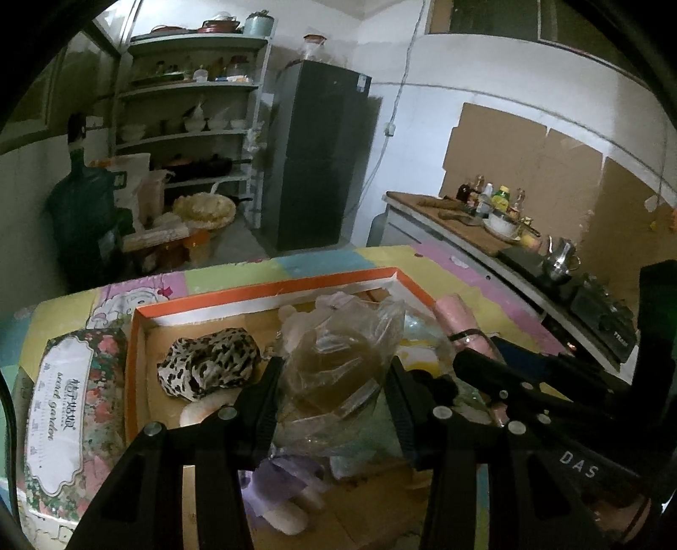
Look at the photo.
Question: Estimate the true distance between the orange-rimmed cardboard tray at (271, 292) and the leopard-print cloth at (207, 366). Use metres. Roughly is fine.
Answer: Around 0.14 m

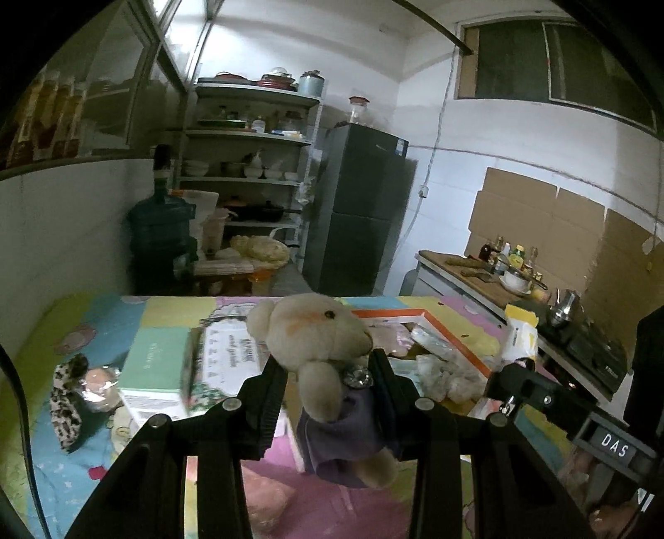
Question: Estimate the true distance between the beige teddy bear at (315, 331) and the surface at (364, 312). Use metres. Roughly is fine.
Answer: Around 0.32 m

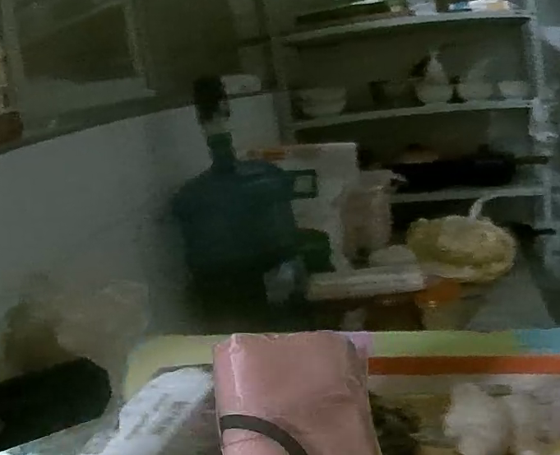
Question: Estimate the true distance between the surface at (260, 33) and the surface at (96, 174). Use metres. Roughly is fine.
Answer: Around 1.37 m

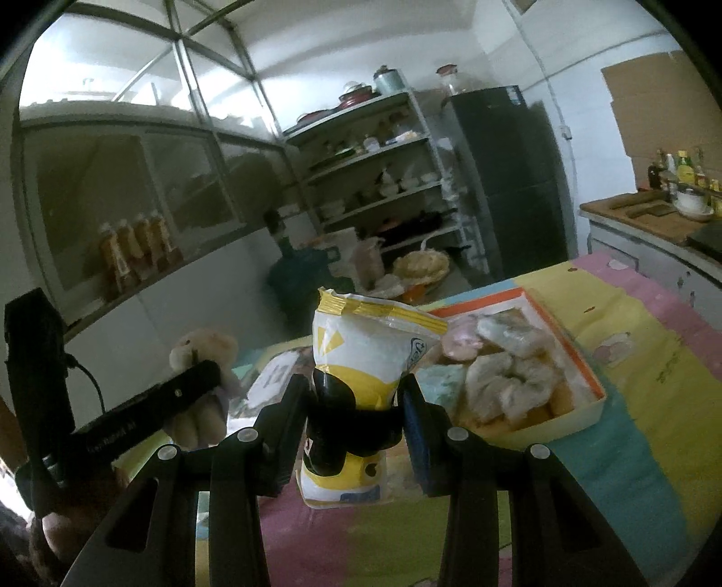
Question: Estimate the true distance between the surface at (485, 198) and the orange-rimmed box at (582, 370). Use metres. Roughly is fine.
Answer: Around 1.74 m

